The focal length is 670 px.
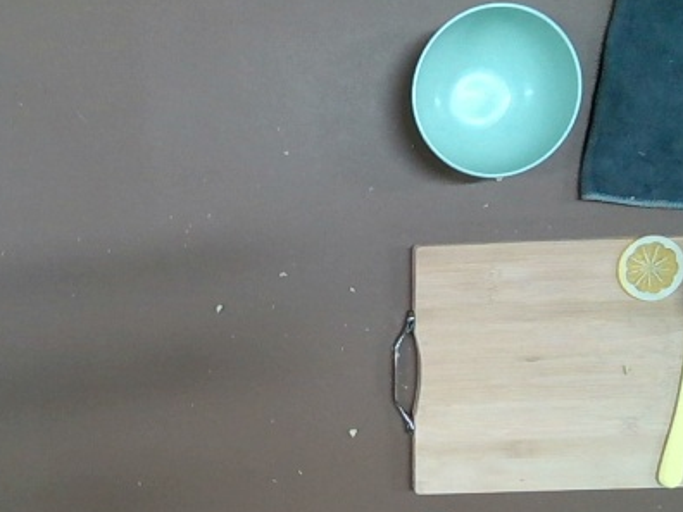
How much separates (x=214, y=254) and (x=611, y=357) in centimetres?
37.1

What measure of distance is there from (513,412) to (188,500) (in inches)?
12.54

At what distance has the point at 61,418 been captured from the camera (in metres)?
0.604

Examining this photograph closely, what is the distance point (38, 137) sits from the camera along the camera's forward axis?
0.568 metres

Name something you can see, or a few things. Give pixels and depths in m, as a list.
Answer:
- green bowl (499, 90): 0.585 m

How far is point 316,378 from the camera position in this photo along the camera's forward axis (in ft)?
2.036

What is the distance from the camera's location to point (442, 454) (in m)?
0.629

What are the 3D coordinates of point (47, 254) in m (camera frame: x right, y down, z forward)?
(-0.268, -0.002, 0.583)

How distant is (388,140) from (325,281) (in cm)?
13.7

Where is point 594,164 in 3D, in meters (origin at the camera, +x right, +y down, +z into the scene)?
(0.217, -0.079, 0.609)

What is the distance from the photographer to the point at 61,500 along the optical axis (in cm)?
61.6

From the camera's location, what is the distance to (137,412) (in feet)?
2.002

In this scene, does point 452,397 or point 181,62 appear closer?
point 181,62

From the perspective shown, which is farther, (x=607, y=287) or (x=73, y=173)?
(x=607, y=287)

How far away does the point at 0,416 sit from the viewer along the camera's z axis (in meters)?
0.599

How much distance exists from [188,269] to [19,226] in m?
0.158

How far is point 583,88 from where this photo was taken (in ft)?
1.986
